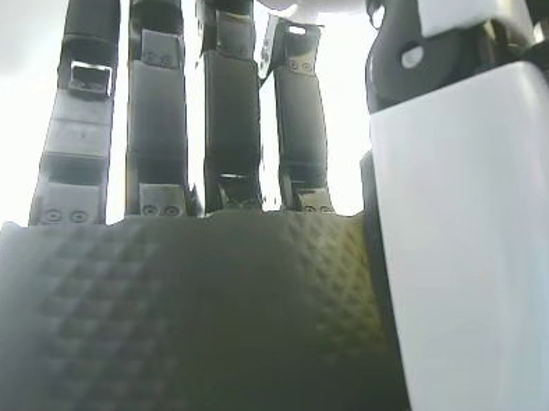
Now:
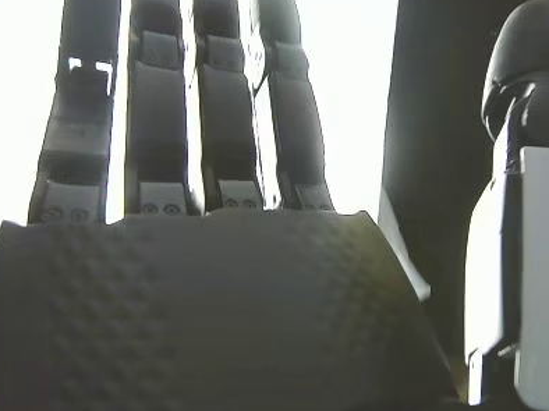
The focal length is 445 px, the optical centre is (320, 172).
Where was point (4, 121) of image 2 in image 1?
out of view
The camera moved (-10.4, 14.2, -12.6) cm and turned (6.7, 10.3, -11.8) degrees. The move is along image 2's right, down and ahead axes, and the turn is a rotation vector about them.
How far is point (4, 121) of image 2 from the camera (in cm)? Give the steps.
Same point in image 1: out of view, so can't triangulate
Depth by eye ~ 37.4 cm
